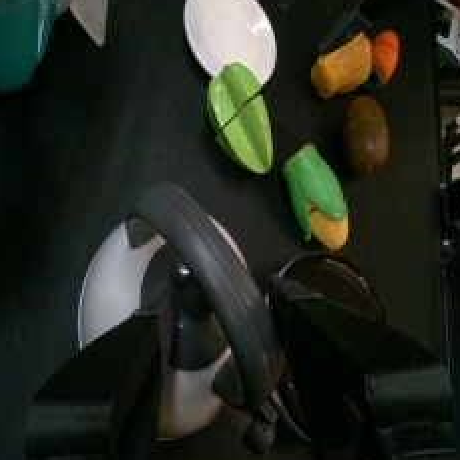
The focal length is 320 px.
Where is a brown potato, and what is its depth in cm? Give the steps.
Pixel: (366, 131)
Edge pixels: (344, 135), (386, 135)
Size in pixels = 386 − 344 = 42 px
Physical size ≈ 4.0 cm
Distance from the camera = focal length × physical size ÷ size in pixels = 320 × 4.0 ÷ 42 = 30.5 cm
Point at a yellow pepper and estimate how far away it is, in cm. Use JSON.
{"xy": [346, 69], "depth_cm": 32.5}
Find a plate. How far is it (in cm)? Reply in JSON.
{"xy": [223, 27], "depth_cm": 32.6}
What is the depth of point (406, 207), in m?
0.370
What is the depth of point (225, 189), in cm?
29.0
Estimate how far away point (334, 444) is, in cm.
10.1
